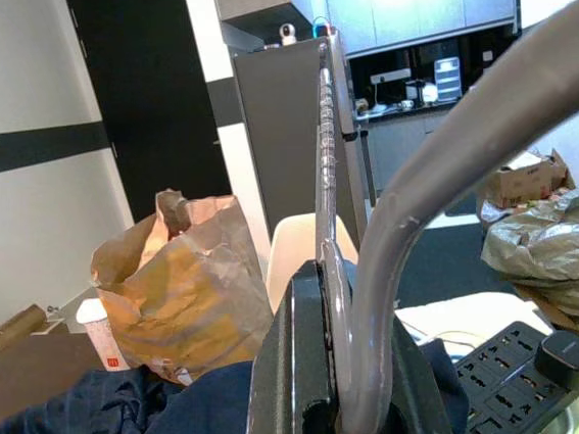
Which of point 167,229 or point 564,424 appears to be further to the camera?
point 167,229

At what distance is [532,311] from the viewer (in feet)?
2.039

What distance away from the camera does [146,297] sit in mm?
442

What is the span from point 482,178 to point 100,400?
56.9 centimetres

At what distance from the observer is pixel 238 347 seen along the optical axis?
51.2 cm

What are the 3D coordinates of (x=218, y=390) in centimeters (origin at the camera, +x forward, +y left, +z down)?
(26.8, 4.6, 11.2)

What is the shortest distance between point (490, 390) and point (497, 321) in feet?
0.650

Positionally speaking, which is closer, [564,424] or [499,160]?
[499,160]

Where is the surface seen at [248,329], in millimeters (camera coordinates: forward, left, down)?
(527, 52, 142)

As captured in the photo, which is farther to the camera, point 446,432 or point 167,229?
point 167,229

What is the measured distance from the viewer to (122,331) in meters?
0.485

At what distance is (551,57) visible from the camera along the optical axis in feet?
0.131

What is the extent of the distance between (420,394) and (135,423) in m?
0.449

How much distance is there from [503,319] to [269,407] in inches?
25.39

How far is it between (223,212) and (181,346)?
0.180m

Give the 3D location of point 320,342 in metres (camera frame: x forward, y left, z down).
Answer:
(0.073, -0.005, 0.022)

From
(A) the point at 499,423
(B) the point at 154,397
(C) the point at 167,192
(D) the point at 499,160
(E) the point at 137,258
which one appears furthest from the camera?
(C) the point at 167,192

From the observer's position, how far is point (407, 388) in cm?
6.8

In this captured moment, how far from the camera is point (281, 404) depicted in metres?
0.064

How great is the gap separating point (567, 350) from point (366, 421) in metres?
0.472

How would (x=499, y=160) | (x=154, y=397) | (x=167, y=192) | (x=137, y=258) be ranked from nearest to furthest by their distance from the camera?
(x=499, y=160), (x=154, y=397), (x=137, y=258), (x=167, y=192)

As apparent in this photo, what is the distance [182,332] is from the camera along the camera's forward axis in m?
0.469

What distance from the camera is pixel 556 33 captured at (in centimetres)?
4.1
